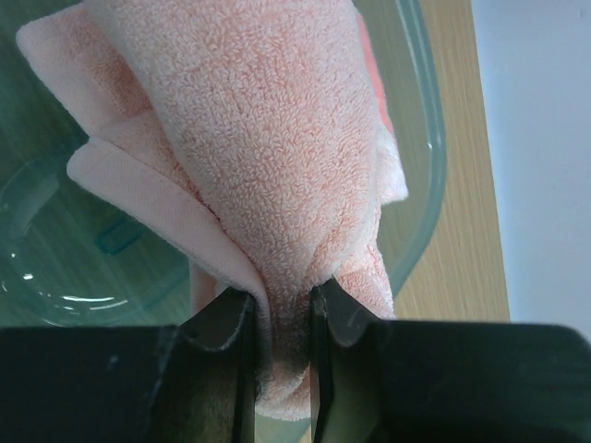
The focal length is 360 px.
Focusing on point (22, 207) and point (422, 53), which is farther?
point (422, 53)

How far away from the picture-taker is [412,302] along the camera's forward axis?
425mm

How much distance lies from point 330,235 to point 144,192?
52 millimetres

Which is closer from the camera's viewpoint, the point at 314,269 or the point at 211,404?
the point at 211,404

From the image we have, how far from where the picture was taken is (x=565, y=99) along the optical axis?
48.2 cm

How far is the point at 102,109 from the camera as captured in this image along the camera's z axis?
0.348ft

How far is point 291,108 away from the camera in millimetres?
93

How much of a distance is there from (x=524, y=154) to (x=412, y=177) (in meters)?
0.271

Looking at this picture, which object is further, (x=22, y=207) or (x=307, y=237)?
(x=22, y=207)

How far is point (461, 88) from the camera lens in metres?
0.479

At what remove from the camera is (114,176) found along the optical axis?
0.325 ft

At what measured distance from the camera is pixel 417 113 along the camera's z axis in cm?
40.6

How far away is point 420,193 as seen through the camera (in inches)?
16.60

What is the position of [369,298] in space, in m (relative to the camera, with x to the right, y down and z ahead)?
(0.024, 0.025, 0.120)

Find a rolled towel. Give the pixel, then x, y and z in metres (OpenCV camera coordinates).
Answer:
[267,138], at (-0.007, -0.021, 0.092)

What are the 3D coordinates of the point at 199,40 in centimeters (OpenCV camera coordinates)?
(-2.3, -4.3, 8.3)

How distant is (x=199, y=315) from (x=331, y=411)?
0.038 meters

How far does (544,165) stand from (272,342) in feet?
1.933

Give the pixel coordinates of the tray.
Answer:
(420,138)
